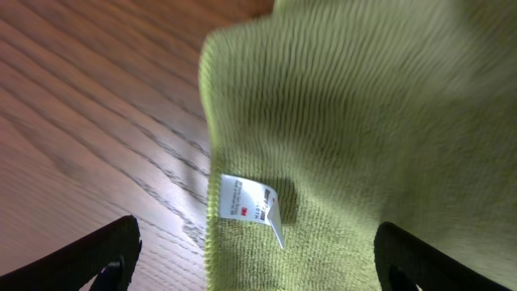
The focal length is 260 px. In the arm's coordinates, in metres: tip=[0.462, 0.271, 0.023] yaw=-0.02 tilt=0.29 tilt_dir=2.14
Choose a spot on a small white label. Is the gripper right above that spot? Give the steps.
Small white label: pixel (248, 198)
Spot straight below the gripper: (265, 211)
Offset right in the picture ≈ -0.008 m
Offset up in the picture ≈ 0.005 m
Picture right, in the arm's axes = (cos(yaw), sin(yaw)) = (cos(-0.02), sin(-0.02)) = (1.000, -0.020)
Picture up, in the arm's axes = (-sin(yaw), cos(yaw)) = (0.020, 1.000)
Move = offset right · picture right + offset up · picture up = -0.008 · (1.000, -0.020) + 0.005 · (0.020, 1.000) = (-0.008, 0.005) m
Goal = tip + move = (0.462, 0.271) + (-0.008, 0.005) = (0.454, 0.276) m
Distance to move = √((-0.008)² + 0.005²) = 0.009 m
Lined up (within 0.02 m)? 0.009 < 0.02, so yes
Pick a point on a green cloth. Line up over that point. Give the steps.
Green cloth: pixel (359, 88)
Spot straight below the gripper: (265, 211)
Offset right in the picture ≈ 0.036 m
Offset up in the picture ≈ 0.055 m
Picture right, in the arm's axes = (cos(yaw), sin(yaw)) = (cos(-0.02), sin(-0.02)) = (1.000, -0.020)
Picture up, in the arm's axes = (-sin(yaw), cos(yaw)) = (0.020, 1.000)
Move = offset right · picture right + offset up · picture up = 0.036 · (1.000, -0.020) + 0.055 · (0.020, 1.000) = (0.037, 0.054) m
Goal = tip + move = (0.462, 0.271) + (0.037, 0.054) = (0.499, 0.325) m
Distance to move = √(0.037² + 0.054²) = 0.065 m
Lined up before moving (within 0.02 m)? 0.065 ≥ 0.02, so no
